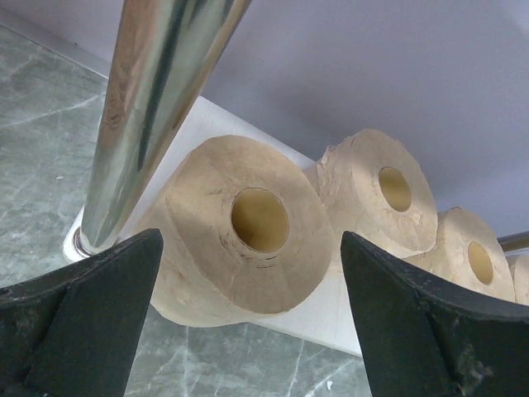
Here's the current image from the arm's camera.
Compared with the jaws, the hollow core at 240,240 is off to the left.
